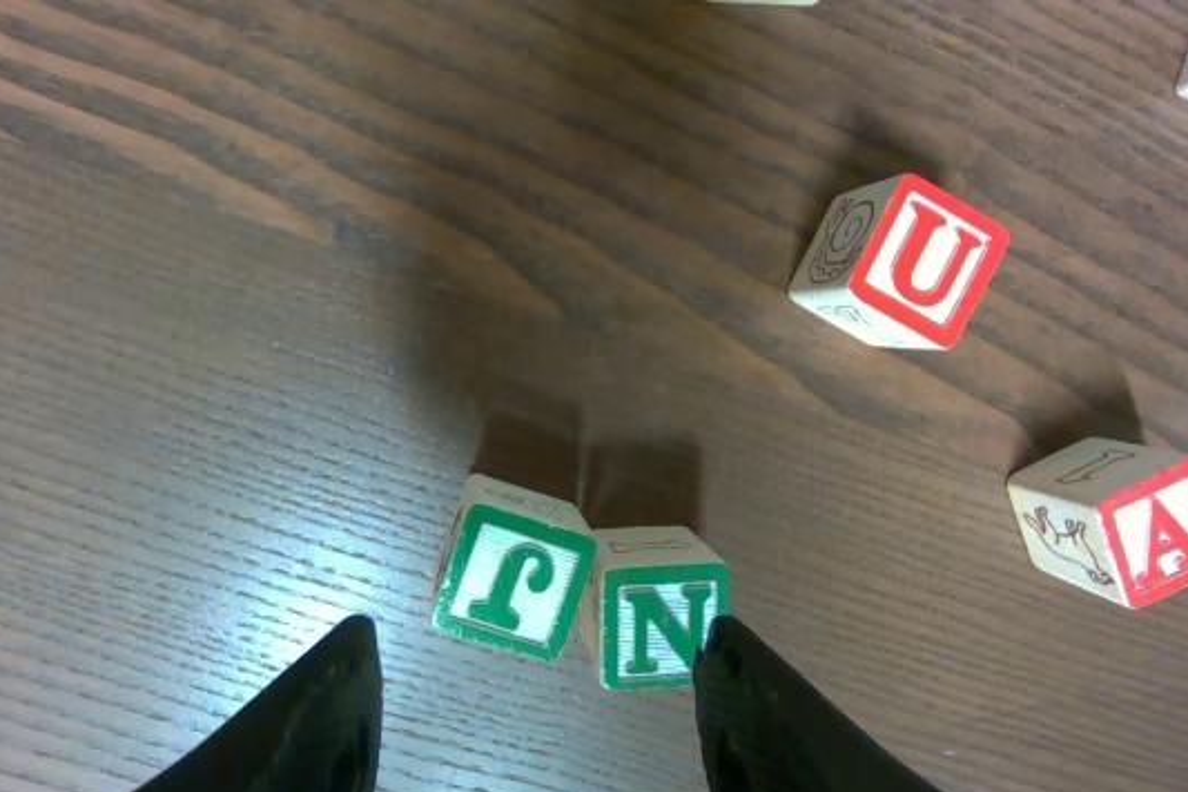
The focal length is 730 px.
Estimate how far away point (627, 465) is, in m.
0.189
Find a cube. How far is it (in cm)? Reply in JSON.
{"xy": [1128, 525], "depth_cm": 17.2}
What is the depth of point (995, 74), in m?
0.189
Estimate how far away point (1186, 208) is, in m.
0.199
